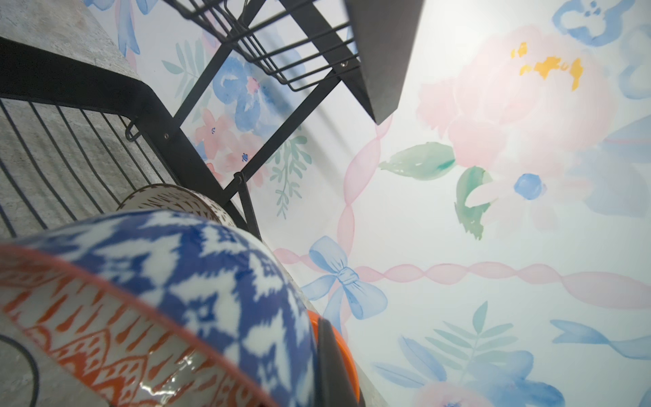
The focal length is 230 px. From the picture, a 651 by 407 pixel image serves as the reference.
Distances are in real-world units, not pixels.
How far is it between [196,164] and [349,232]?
22.3 centimetres

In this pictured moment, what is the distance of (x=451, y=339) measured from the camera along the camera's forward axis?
1.089 ft

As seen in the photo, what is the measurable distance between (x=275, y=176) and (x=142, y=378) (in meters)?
0.275

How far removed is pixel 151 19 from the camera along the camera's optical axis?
360mm

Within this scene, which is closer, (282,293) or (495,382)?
(282,293)

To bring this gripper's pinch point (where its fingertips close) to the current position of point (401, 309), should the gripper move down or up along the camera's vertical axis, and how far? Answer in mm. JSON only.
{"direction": "down", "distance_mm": 100}

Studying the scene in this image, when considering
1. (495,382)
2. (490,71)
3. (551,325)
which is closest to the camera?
(490,71)

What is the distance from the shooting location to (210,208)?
0.157 m

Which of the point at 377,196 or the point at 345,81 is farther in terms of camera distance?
the point at 377,196

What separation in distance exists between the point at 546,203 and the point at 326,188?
267 mm

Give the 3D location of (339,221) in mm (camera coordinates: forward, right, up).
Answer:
(345, 46, -26)

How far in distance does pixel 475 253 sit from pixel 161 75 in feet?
1.760

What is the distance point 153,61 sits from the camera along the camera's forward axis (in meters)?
0.373

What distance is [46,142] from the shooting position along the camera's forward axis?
21.2 centimetres

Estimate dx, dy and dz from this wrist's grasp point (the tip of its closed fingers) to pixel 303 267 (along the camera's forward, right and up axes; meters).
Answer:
(0.280, -0.008, -0.048)

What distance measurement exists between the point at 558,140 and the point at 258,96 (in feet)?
1.229

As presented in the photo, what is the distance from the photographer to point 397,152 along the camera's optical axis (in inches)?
11.97

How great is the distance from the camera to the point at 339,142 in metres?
0.322

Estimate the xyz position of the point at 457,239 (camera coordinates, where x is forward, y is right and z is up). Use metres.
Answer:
(0.305, 0.199, -0.046)

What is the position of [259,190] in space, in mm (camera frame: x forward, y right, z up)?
(370, -81, 20)

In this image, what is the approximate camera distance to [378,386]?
378mm

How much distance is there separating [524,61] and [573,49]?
4.1cm

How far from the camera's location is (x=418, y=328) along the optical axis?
0.342 metres

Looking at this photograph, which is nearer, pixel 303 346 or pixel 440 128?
pixel 303 346

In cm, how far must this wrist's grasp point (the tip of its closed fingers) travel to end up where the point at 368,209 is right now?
25.4

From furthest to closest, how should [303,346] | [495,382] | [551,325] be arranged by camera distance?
[495,382] → [551,325] → [303,346]

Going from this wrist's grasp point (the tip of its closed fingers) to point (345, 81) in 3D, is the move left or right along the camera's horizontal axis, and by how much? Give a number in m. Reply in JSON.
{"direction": "right", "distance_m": 0.031}
